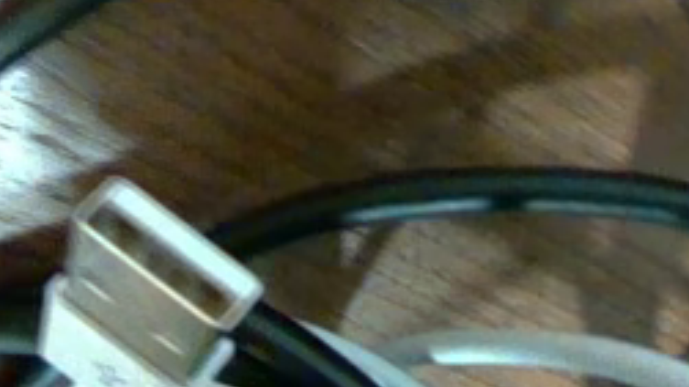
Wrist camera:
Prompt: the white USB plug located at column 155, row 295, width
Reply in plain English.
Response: It measures about 1.6 cm.

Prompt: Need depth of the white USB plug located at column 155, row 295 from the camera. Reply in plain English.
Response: Depth: 7.6 cm.

